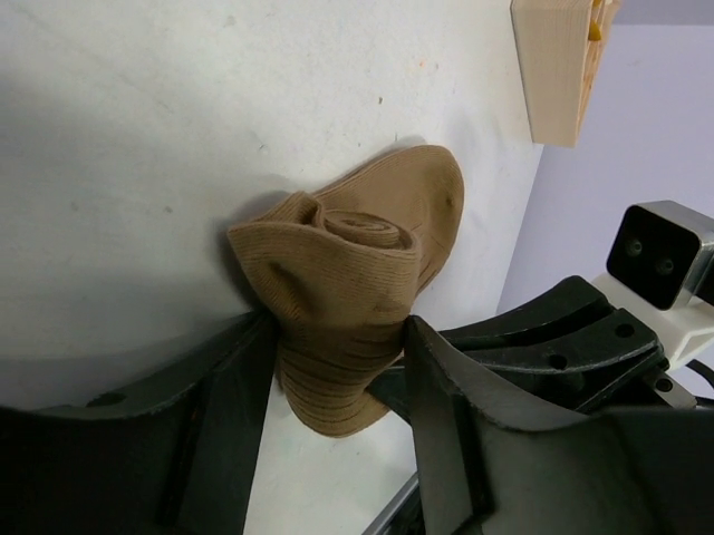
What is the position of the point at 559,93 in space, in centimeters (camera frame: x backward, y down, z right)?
(-42.5, -17.4, 20.1)

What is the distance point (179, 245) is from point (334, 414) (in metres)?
0.084

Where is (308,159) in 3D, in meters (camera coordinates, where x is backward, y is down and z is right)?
(-0.148, -0.037, -0.016)

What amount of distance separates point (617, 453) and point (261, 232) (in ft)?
0.317

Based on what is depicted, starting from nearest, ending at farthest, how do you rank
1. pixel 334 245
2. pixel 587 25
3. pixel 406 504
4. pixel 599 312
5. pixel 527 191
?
pixel 334 245, pixel 599 312, pixel 587 25, pixel 406 504, pixel 527 191

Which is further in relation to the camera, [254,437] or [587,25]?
[587,25]

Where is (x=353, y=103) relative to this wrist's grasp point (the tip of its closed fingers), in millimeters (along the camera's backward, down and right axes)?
(-14, -81, 5)

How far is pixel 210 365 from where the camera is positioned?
0.313 feet

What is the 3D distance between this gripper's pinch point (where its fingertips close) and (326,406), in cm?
3.1

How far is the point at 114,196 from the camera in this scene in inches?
3.58

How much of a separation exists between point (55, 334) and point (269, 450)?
112 millimetres

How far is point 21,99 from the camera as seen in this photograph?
0.072 m

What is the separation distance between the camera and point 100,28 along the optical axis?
0.080 metres

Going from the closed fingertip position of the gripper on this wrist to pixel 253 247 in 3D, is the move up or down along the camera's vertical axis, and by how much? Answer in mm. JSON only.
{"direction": "up", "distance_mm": 24}

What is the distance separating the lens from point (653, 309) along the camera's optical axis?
8.22 inches

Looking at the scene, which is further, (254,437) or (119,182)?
(254,437)

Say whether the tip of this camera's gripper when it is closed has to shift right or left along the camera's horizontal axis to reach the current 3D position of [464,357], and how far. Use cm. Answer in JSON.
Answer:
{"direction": "right", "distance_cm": 3.2}

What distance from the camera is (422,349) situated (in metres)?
0.112

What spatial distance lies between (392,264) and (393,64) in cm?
10.4

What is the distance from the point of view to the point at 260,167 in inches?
5.05

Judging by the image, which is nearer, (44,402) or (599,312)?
(44,402)

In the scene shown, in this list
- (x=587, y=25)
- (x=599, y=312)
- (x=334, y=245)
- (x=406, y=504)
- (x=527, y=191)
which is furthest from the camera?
(x=527, y=191)

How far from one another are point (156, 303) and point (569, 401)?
0.549ft

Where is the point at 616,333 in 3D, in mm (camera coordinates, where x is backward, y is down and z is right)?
(-188, 28, 113)

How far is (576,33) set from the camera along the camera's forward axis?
329 millimetres

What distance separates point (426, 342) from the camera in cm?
11.4

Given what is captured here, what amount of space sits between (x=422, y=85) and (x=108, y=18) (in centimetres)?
16.2
